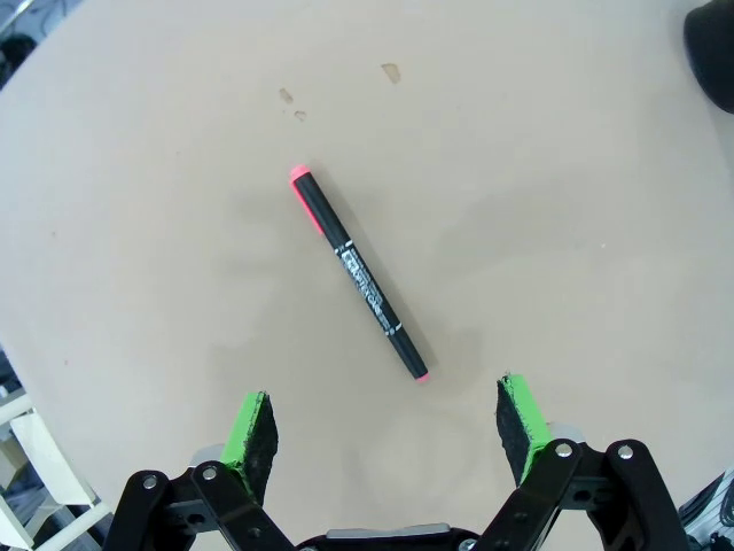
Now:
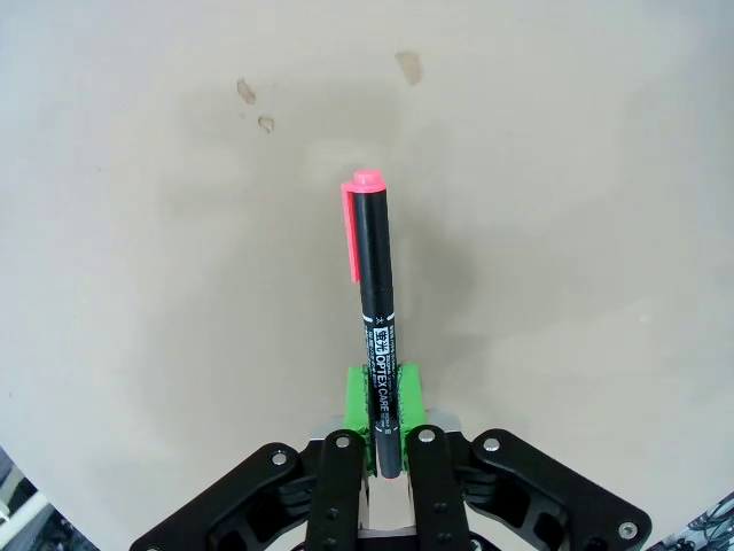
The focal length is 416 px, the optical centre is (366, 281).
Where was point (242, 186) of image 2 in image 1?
[284, 158]
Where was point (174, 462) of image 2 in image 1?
[217, 408]
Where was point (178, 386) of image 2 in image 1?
[227, 326]
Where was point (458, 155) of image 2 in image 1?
[429, 127]
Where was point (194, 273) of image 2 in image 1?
[247, 226]
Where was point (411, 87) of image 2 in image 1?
[393, 85]
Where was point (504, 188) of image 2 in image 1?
[465, 147]
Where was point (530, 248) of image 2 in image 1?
[492, 189]
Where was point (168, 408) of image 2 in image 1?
[217, 349]
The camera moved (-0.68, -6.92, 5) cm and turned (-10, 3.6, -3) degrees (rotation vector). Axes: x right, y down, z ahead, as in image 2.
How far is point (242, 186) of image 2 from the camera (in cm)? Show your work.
In image 1: (284, 158)
Lens distortion: small
Without the rotation = (284, 158) rotated by (10, -3.6, 3) degrees = (259, 66)
Parallax in y = 66 - 186 = -120 px
Pixels from centre = 66 - 281 = -215 px
Depth = (focal length × move down - pixels from centre × move ahead) / parallax = (416 × (-6.92) - (-215) × 5) / (-120) = (-2878.72 - (-1075)) / (-120) = -1803.72 / (-120) = 15.0 cm
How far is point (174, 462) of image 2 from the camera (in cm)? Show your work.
In image 1: (217, 408)
Lens distortion: too large to triangulate
Estimated depth ≈ 20.2 cm
